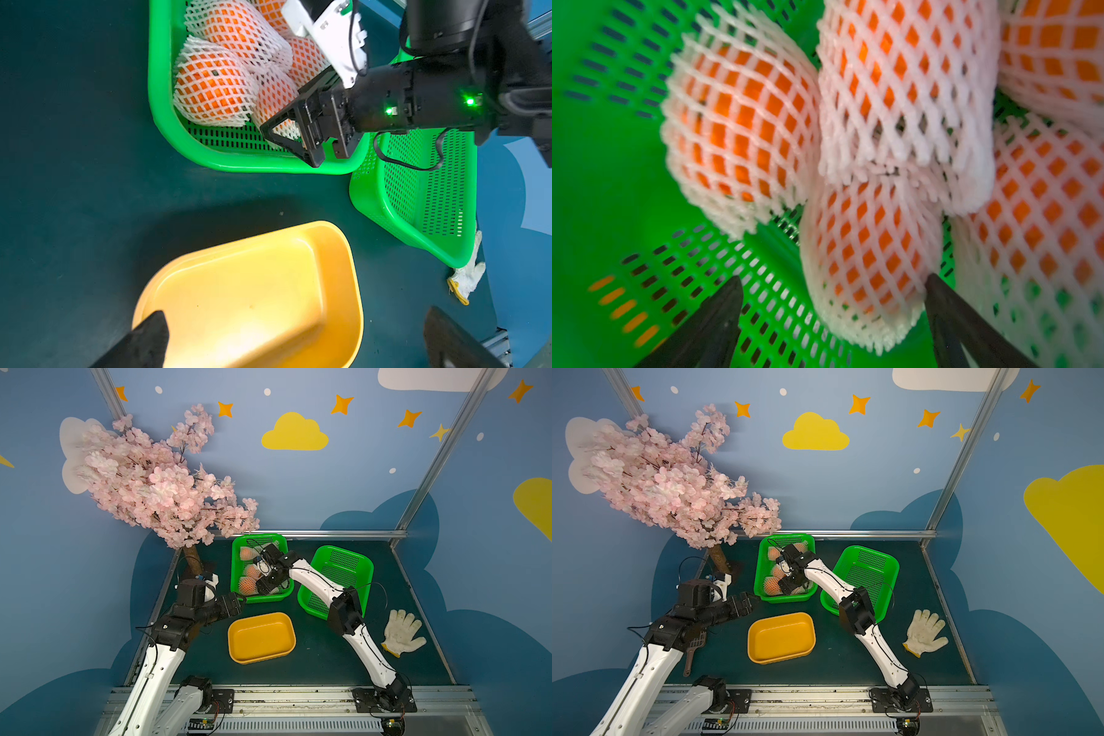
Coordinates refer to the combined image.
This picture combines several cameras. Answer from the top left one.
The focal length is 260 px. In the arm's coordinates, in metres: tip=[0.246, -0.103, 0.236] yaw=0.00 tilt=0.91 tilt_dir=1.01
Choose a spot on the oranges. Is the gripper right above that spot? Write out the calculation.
Oranges: pixel (208, 82)
Going straight down, the gripper lands at: (178, 263)
Gap right in the picture ≈ -0.006 m, ignoring height (the point only appears right of the landing spot because of the viewpoint)
Gap up in the picture ≈ 0.161 m
Picture right, in the arm's axes = (cos(yaw), sin(yaw)) = (cos(0.00), sin(0.00)) = (1.000, 0.000)
Picture up, in the arm's axes = (-sin(yaw), cos(yaw)) = (0.000, 1.000)
Move = gap right * picture right + gap up * picture up = -0.006 * (1.000, 0.000) + 0.161 * (0.000, 1.000) = (-0.006, 0.161) m
Target = tip + move = (0.246, -0.103) + (-0.006, 0.161) = (0.240, 0.058) m
Length of the move = sqrt((-0.006)^2 + 0.161^2) = 0.161 m
Lined up (within 0.02 m)? 0.161 >= 0.02, so no
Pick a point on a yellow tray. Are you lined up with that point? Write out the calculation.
Yellow tray: pixel (345, 275)
Going straight down, the gripper lands at: (178, 263)
Gap right in the picture ≈ 0.196 m
Gap up in the picture ≈ -0.021 m
Picture right, in the arm's axes = (cos(yaw), sin(yaw)) = (cos(0.00), sin(0.00)) = (1.000, 0.000)
Picture up, in the arm's axes = (-sin(yaw), cos(yaw)) = (0.000, 1.000)
Move = gap right * picture right + gap up * picture up = 0.196 * (1.000, 0.000) + (-0.021) * (0.000, 1.000) = (0.196, -0.021) m
Target = tip + move = (0.246, -0.103) + (0.196, -0.021) = (0.442, -0.124) m
Length of the move = sqrt(0.196^2 + (-0.021)^2) = 0.197 m
Lined up (within 0.02 m)? 0.197 >= 0.02, so no
